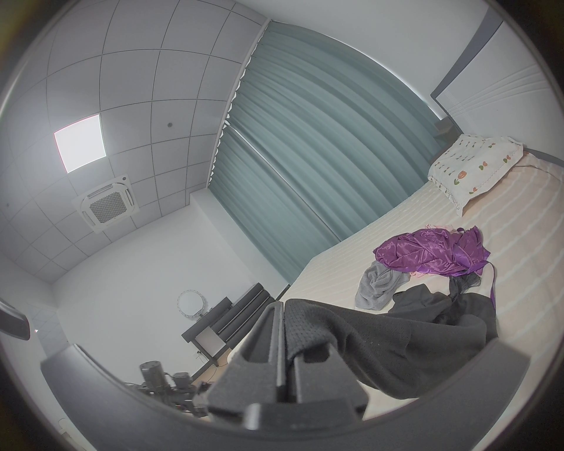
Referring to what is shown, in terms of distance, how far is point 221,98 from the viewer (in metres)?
1.72

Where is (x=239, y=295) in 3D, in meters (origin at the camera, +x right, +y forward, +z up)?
(-0.838, 2.825, -1.379)

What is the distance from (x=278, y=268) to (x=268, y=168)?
1.95m

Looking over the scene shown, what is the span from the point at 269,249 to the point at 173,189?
221.5cm

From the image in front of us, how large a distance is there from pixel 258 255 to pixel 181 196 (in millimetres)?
2078

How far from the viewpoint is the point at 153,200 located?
2.28 m

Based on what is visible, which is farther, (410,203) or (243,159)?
(243,159)

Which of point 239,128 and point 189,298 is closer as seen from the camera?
point 239,128

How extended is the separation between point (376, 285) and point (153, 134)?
2634 mm

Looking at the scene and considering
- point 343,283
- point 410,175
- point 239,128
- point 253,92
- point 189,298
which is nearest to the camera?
point 343,283

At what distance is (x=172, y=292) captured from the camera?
2288mm

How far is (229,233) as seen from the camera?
3.04 metres

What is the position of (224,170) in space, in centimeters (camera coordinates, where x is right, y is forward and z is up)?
(-107.9, 268.5, 105.7)

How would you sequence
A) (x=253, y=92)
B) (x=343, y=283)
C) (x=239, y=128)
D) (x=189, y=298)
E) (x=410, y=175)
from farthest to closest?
(x=189, y=298)
(x=239, y=128)
(x=253, y=92)
(x=410, y=175)
(x=343, y=283)

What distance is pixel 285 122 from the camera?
1.62 metres

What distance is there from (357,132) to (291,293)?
1.68 m

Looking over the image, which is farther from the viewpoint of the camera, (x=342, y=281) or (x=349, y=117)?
(x=349, y=117)

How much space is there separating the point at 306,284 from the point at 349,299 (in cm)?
65.3

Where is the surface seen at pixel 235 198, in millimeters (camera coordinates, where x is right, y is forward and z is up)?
(-884, 2849, 534)

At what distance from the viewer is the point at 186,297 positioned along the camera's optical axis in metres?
2.36

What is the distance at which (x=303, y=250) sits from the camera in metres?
2.41

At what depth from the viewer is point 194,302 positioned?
2.38 meters

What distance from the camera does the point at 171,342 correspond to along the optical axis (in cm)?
185.9
